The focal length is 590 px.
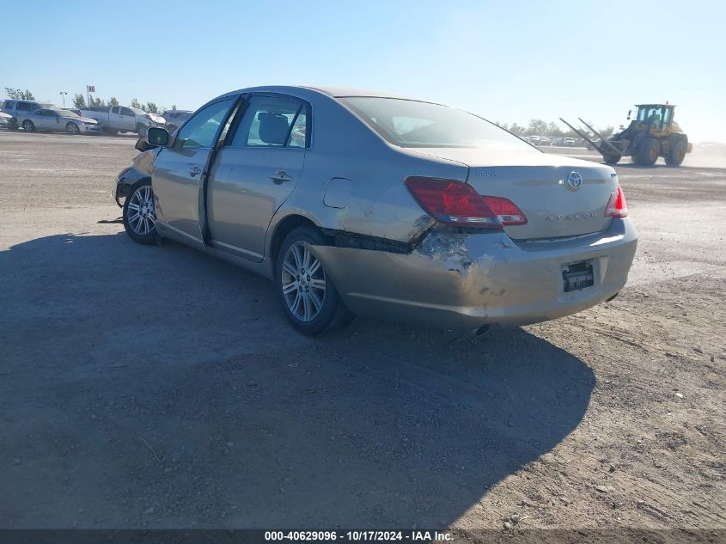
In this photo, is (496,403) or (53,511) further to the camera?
(496,403)

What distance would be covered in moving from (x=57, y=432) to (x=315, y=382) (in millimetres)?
1335

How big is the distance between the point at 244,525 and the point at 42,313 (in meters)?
2.78

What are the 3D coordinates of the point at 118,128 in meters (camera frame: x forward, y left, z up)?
(37.12, 15.40, 9.03)

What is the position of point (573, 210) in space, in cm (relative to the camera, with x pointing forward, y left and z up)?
(353, -126, 36)

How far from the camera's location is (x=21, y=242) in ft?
20.2

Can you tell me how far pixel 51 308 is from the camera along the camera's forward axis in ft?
14.2

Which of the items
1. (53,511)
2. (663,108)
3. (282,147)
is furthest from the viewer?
(663,108)

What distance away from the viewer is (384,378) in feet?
11.6

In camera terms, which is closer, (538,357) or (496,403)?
(496,403)

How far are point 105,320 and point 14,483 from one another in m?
1.88

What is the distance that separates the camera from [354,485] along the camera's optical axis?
99.4 inches

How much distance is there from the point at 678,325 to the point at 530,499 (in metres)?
2.89

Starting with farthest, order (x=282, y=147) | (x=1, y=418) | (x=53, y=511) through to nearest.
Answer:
(x=282, y=147) → (x=1, y=418) → (x=53, y=511)

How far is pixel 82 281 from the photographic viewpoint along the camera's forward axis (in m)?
5.02

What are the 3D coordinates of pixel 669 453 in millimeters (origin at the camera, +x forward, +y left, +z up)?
(2895, -1504, -889)

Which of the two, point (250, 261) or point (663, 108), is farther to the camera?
point (663, 108)

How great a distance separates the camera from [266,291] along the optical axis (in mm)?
5059

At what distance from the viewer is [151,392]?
125 inches

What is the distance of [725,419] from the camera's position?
3240mm

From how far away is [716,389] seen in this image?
359 centimetres

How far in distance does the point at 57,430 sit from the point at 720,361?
4055 millimetres

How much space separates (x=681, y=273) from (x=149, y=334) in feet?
18.0
